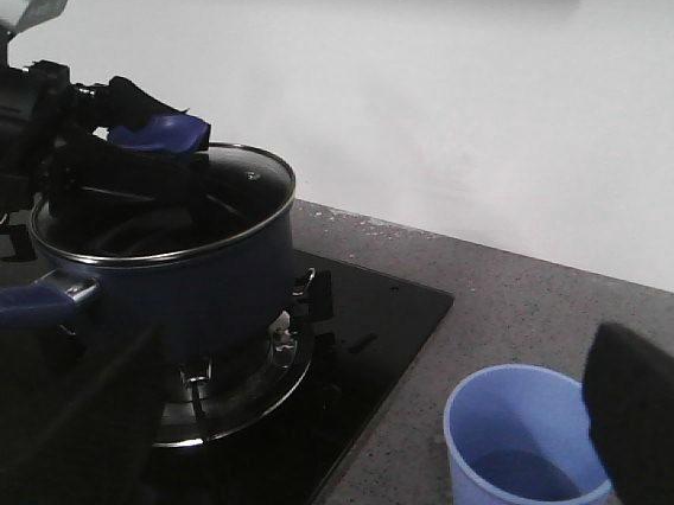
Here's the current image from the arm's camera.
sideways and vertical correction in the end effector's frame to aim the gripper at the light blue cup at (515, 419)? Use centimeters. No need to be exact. 7 cm to the right, 15 cm down.
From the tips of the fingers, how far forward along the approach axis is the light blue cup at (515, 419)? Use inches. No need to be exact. 6 in.
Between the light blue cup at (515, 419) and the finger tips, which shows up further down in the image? The light blue cup at (515, 419).
